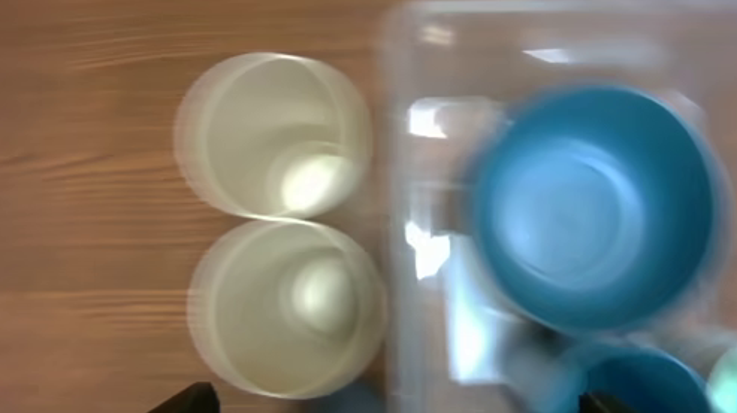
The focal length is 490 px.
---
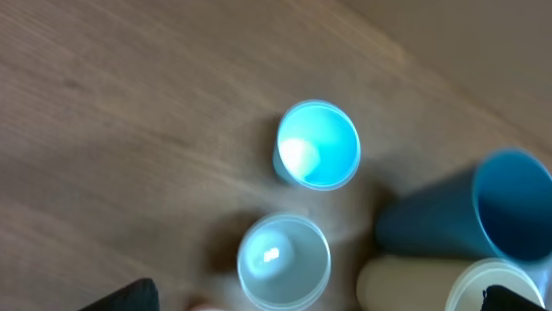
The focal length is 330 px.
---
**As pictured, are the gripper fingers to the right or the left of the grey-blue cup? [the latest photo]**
Left.

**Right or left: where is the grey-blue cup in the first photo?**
Right.

